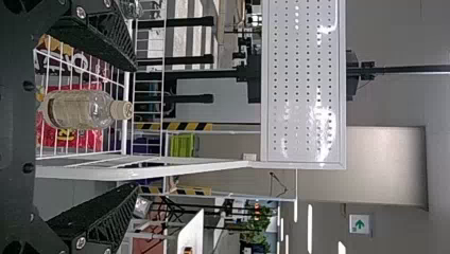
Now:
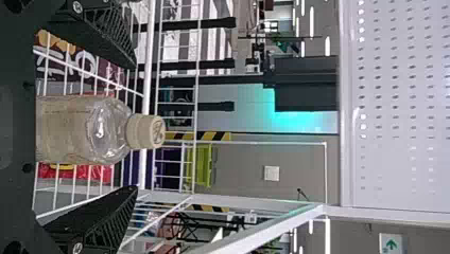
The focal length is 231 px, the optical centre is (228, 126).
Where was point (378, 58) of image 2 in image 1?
[287, 60]
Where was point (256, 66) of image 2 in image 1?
[243, 60]
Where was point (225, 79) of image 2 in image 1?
[203, 74]
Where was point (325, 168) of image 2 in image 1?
hidden
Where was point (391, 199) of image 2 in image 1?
[292, 155]
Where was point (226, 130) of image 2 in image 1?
[208, 121]
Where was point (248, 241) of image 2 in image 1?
[182, 168]
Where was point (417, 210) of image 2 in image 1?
[308, 161]
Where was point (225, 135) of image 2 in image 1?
[207, 126]
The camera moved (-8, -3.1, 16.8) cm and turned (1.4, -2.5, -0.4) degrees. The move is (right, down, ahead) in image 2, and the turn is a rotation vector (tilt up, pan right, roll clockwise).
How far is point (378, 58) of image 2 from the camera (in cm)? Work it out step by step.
In image 1: (287, 60)
Lens distortion: small
Corrected for the turn = (287, 60) rotated by (-1.4, 2.5, 0.4) degrees = (298, 66)
Disparity in x = 298 - 378 = -80 px
Pixels from centre = 298 - 228 = 70 px
Depth = (focal length * move right - pixels from centre * move ahead) / disparity = (231 * (-8) - 70 * 16.8) / (-80) = (-1848 - 1176) / (-80) = -3024 / (-80) = 37.8 cm
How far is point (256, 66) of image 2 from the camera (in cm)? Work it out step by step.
In image 1: (243, 60)
Lens distortion: small
Corrected for the turn = (243, 60) rotated by (-1.4, 2.5, 0.4) degrees = (253, 66)
Disparity in x = 253 - 256 = -3 px, too small to triangulate
Estimated depth ≈ 869.8 cm
